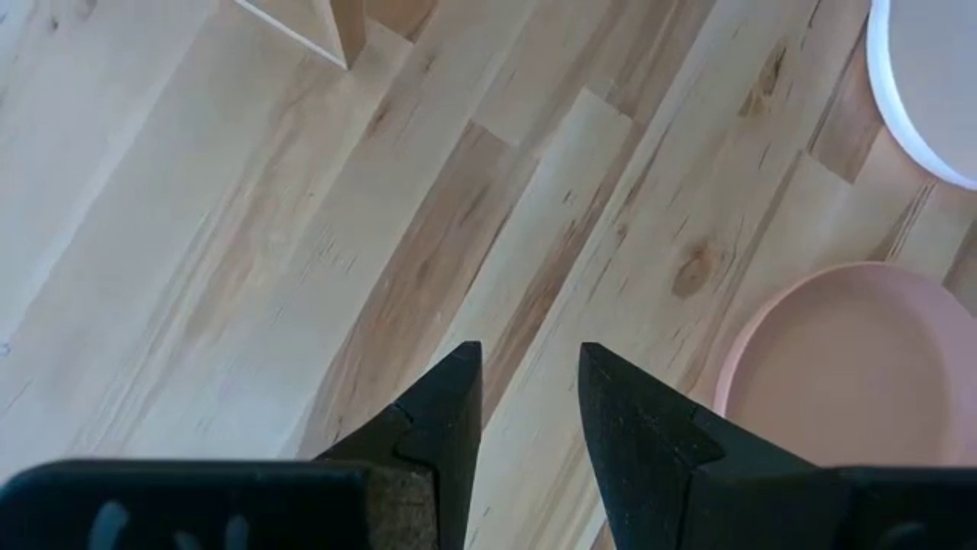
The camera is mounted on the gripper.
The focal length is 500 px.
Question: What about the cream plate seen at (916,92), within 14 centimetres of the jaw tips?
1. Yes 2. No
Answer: 2

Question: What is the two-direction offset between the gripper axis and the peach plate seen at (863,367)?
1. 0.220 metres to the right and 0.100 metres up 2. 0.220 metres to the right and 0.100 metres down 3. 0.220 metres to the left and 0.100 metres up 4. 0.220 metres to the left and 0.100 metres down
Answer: 2

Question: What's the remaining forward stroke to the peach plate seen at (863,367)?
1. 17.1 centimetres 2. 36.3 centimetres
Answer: 1

